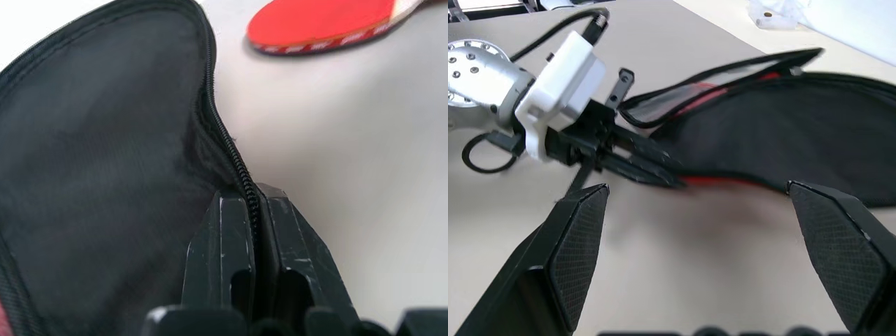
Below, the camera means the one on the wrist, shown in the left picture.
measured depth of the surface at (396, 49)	22.5 centimetres
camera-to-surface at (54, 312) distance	11.8 centimetres
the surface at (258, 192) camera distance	8.3 centimetres
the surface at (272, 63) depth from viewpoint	28.3 centimetres
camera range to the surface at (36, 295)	12.6 centimetres
